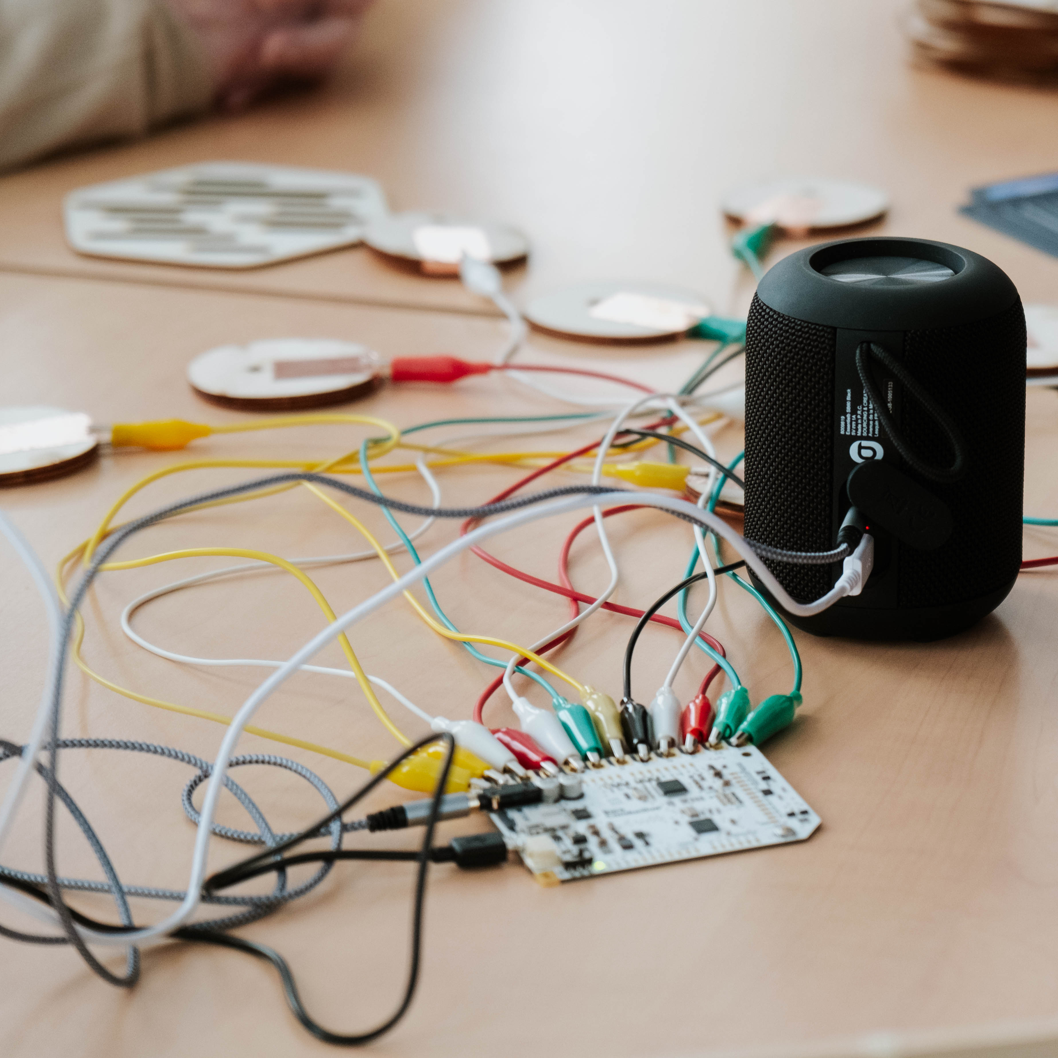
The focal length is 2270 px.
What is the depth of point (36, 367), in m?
0.96
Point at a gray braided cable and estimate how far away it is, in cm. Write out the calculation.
Pixel: (215, 497)
Edges: (50, 738), (843, 547)
Size in pixels = √((843 - 50)² + (738 - 547)²) = 816 px
True size ≈ 23.0 cm
Distance from the camera = focal length × true size / size in pixels = 2270 × 23.0 / 816 = 64.0 cm
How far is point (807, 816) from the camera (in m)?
0.68
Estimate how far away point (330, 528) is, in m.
0.84
